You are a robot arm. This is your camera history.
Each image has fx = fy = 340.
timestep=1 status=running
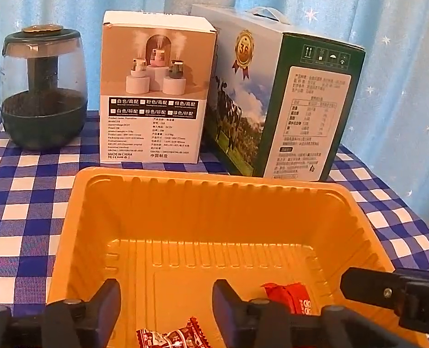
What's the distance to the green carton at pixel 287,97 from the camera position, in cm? 36.2 cm
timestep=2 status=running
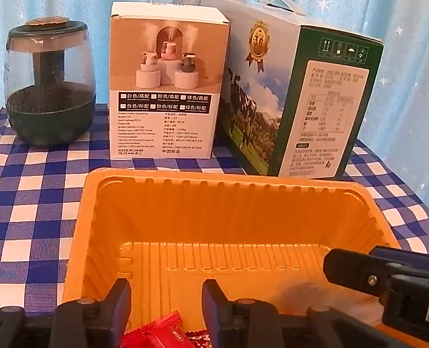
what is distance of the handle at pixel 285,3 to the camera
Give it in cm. 39.9 cm
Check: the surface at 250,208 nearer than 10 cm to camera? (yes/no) no
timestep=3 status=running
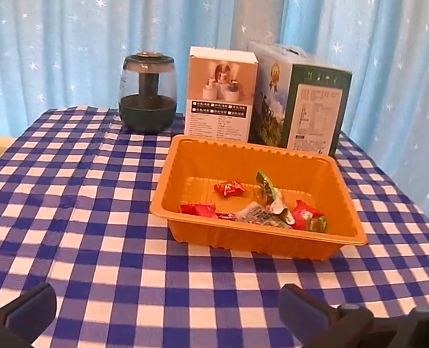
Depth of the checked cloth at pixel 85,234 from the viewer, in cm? 42.5 cm
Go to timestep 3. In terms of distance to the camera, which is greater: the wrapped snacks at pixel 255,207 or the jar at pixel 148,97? the jar
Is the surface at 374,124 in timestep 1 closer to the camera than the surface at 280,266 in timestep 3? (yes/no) no
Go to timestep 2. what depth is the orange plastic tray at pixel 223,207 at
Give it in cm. 30.6 cm
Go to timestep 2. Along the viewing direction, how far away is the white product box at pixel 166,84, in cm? 38.4 cm
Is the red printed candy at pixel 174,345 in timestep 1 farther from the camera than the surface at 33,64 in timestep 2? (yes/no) no
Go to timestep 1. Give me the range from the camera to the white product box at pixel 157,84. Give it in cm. 39.5 cm
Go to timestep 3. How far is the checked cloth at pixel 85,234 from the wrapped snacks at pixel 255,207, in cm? 23.9 cm
